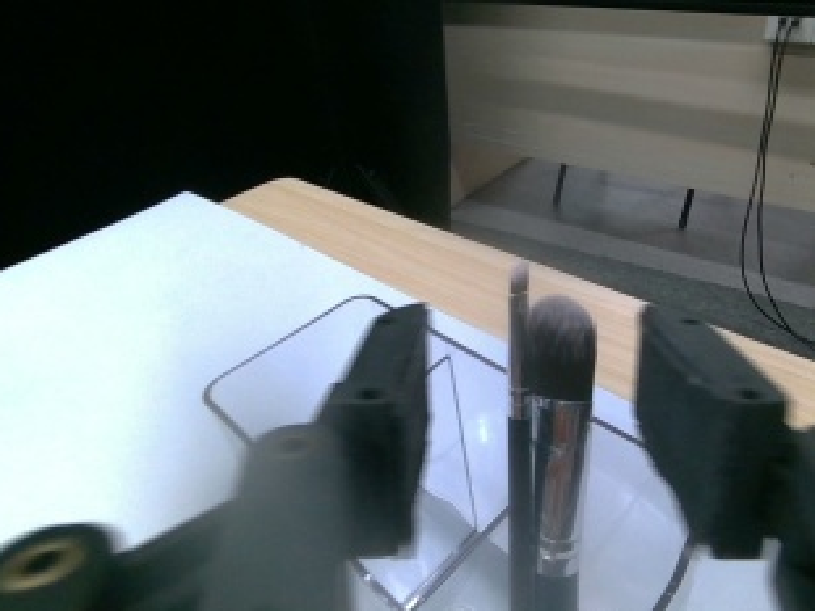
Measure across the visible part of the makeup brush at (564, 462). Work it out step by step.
Actual span: about 1.3 cm
Edges: (533, 462), (585, 462)
Apparent span = 585 - 533 = 52 px
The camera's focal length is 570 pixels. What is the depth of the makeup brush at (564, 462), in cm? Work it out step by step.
Distance = focal length * actual span / apparent span = 570 * 1.3 / 52 = 14.2 cm
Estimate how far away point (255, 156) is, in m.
1.273
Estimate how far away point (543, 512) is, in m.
0.142
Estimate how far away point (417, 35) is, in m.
1.156
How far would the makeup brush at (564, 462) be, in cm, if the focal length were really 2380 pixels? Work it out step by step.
Distance = focal length * actual span / apparent span = 2380 * 1.3 / 52 = 59.5 cm
